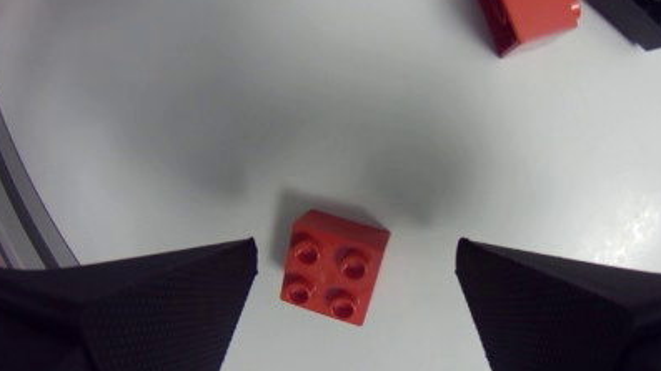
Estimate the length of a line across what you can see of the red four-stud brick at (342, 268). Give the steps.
Physical size ≈ 3.3 cm
Endpoints: (284, 252), (377, 279)
Size in pixels = sqrt((377 - 284)^2 + (279 - 252)^2) = 97 px
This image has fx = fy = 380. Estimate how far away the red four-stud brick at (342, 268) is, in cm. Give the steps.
Distance = focal length * physical size / size in pixels = 380 * 3.3 / 97 = 12.9 cm
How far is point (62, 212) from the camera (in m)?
0.175
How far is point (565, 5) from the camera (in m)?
0.088
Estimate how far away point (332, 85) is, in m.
0.135
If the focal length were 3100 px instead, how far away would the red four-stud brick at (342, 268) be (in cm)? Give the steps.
Distance = focal length * physical size / size in pixels = 3100 * 3.3 / 97 = 105.5 cm
